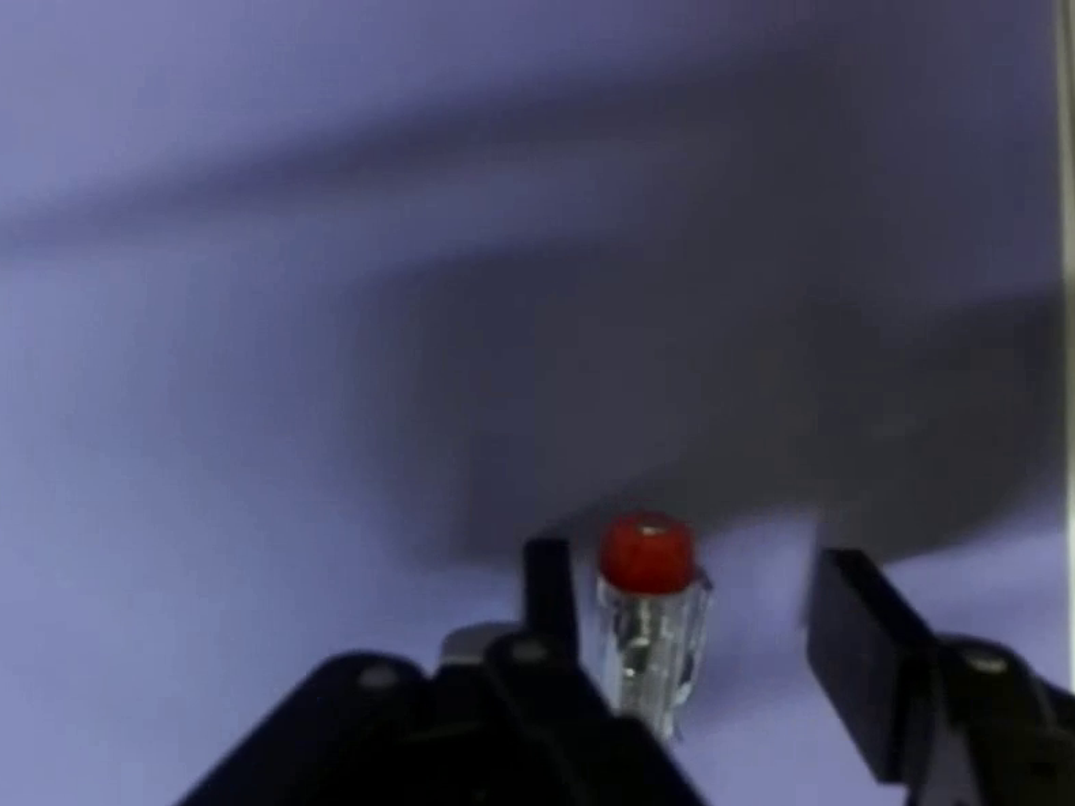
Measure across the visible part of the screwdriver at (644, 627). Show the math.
True size ≈ 1.8 cm
Edges: (608, 626), (706, 631)
Apparent size = √((706 − 608)² + (631 − 626)²) = 98 px
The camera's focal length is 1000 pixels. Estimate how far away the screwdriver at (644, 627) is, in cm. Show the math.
Depth = focal length × true size ÷ apparent size = 1000 × 1.8 ÷ 98 = 18.4 cm
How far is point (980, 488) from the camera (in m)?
0.175
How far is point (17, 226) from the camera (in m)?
0.143
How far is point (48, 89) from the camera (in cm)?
13.6
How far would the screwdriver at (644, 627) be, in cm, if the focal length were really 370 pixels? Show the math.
Depth = focal length × true size ÷ apparent size = 370 × 1.8 ÷ 98 = 6.8 cm
